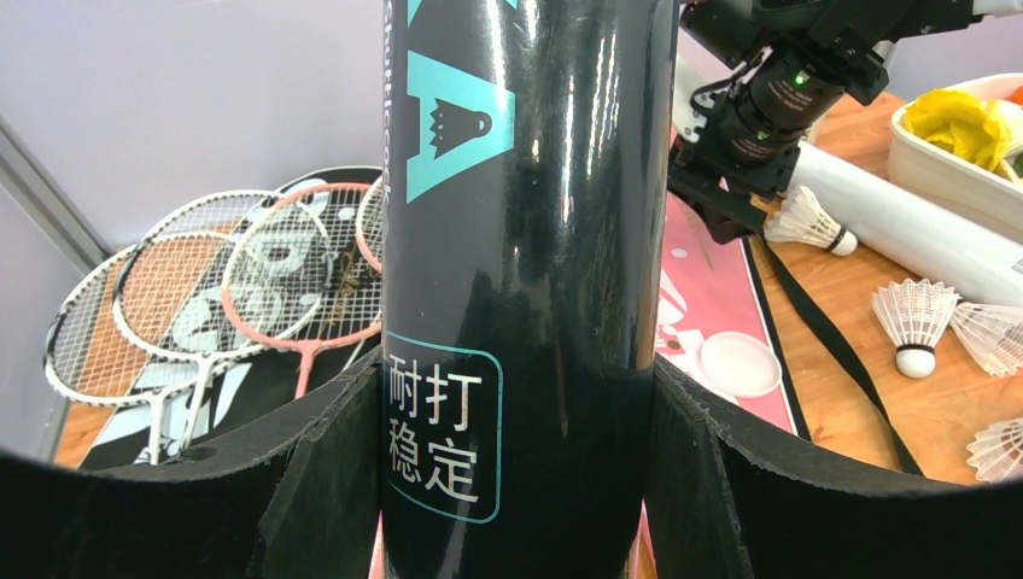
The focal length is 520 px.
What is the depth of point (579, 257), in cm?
9.2
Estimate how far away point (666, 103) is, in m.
0.099
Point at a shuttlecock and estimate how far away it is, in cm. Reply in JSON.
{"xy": [915, 304], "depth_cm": 44.3}
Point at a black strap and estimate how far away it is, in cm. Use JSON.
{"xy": [814, 319], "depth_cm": 48.8}
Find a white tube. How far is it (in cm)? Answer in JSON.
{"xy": [950, 250], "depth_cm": 48.2}
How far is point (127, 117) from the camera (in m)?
0.570
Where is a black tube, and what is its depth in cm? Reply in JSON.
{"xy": [527, 81], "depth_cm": 8.6}
